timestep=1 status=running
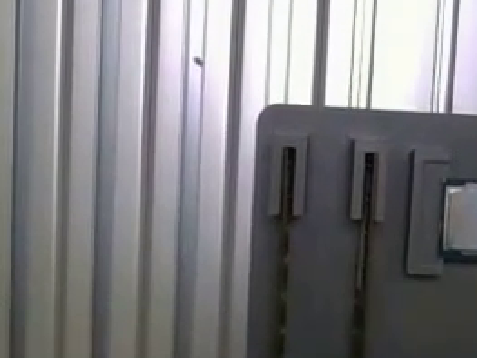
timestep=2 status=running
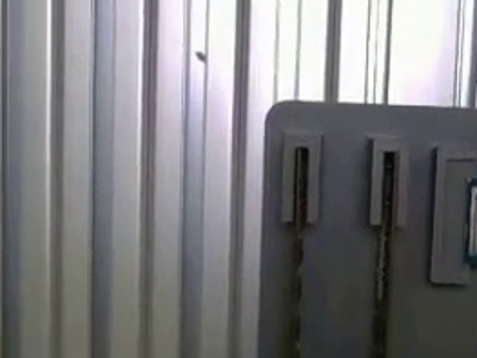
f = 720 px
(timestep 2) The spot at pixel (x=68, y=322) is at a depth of 13 inches.
